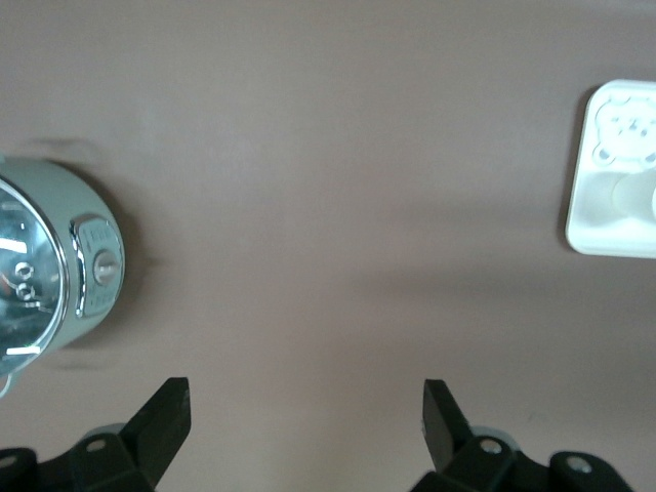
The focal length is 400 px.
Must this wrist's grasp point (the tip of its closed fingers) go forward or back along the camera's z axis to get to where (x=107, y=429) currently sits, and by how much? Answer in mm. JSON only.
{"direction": "back", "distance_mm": 50}

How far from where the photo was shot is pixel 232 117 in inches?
20.28

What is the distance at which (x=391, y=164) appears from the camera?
52.6cm

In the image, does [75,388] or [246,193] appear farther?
[75,388]

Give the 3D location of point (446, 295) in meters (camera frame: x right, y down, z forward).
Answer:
(0.162, 0.063, 0.557)

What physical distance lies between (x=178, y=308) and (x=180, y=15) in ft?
1.255

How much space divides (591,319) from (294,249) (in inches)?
17.14

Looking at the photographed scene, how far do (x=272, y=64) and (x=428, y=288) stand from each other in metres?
0.363

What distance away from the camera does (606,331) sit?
56.7 cm

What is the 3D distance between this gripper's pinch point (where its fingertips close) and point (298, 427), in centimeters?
47.6

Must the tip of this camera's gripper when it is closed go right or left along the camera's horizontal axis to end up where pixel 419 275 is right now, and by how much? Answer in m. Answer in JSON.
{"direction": "right", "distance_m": 0.133}

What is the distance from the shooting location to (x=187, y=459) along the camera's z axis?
1.979ft

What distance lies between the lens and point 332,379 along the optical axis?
57.9cm

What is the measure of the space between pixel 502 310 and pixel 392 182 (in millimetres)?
240

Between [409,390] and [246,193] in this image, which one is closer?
[246,193]

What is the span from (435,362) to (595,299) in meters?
0.242

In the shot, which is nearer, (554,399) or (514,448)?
(514,448)

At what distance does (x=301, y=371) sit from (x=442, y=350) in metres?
0.205

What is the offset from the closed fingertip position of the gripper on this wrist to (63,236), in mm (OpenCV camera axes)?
(-272, -77, 250)

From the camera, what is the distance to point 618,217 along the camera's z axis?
535mm

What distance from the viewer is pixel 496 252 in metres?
0.547

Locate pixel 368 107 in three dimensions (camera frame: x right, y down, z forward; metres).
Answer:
(0.048, -0.186, 0.513)

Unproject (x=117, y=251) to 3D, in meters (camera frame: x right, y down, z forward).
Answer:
(-0.265, 0.001, 0.489)

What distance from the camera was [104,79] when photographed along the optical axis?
19.95 inches

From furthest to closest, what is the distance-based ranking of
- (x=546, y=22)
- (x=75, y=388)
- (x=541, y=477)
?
(x=75, y=388) → (x=546, y=22) → (x=541, y=477)

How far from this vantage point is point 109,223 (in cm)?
48.6

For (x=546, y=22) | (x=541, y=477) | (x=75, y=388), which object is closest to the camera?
(x=541, y=477)
